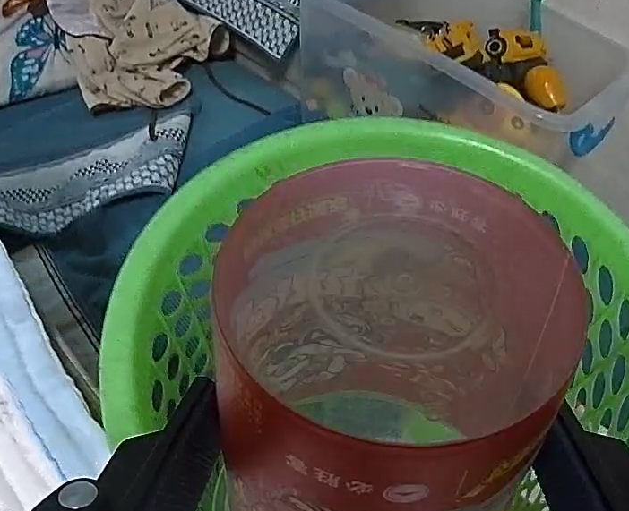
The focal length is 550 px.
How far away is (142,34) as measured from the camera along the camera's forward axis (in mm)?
881

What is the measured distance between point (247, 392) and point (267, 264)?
0.061ft

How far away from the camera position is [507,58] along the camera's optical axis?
687 millimetres

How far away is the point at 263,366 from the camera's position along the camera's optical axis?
6.7 cm

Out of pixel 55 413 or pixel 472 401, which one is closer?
pixel 472 401

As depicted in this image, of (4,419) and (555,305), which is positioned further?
(4,419)

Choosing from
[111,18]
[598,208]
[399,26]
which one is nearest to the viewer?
[598,208]

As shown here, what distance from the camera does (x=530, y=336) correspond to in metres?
0.069

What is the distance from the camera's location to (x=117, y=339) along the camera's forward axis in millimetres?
211

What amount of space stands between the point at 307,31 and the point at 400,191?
2.322 feet

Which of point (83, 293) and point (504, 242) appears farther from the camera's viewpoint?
point (83, 293)

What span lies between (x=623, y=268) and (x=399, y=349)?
0.794 ft

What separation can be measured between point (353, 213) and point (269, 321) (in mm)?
23

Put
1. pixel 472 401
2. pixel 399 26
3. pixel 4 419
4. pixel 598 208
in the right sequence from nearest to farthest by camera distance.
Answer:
pixel 472 401 < pixel 4 419 < pixel 598 208 < pixel 399 26

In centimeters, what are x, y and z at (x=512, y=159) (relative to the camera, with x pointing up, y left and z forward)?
(5.3, -10.9, 28.9)

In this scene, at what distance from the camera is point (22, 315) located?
24.4 cm

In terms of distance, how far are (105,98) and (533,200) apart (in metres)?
0.757

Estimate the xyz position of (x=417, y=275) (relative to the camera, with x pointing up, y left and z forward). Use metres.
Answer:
(-0.003, -0.014, 0.076)

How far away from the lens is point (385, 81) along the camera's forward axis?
668 mm

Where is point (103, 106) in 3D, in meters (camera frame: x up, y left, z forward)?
(0.240, 0.350, 0.838)

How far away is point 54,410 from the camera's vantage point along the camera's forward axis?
8.44 inches

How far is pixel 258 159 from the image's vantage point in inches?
10.83

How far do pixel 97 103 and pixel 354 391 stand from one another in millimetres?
892
